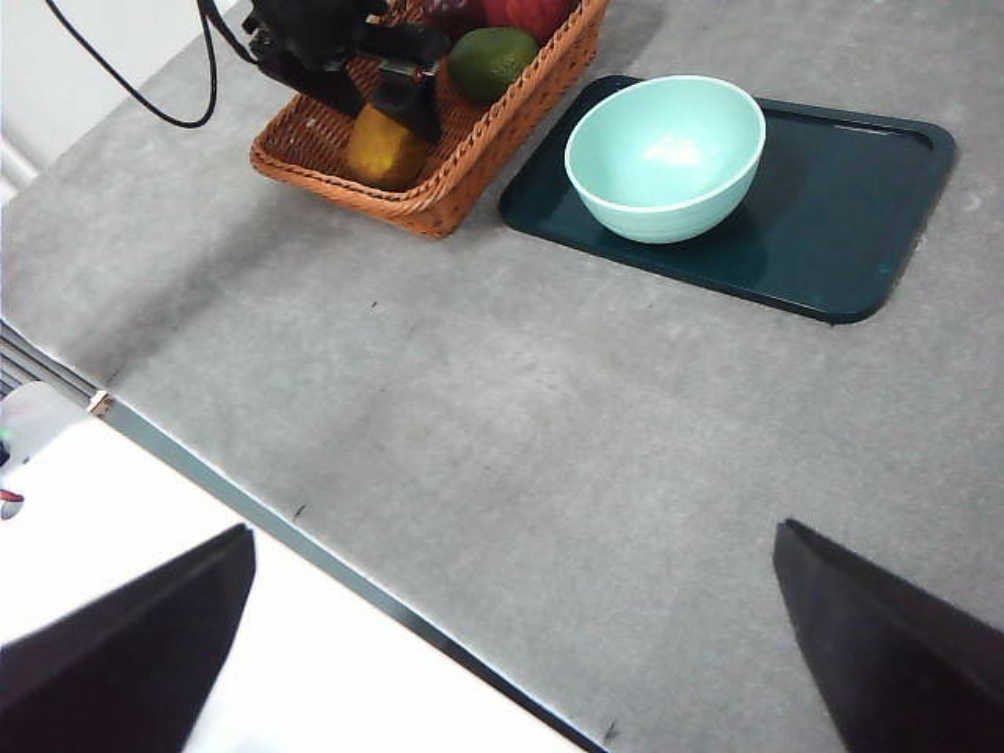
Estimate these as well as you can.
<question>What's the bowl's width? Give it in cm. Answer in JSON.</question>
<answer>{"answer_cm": 11.7}</answer>
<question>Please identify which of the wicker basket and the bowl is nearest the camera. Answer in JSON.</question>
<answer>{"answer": "bowl"}</answer>
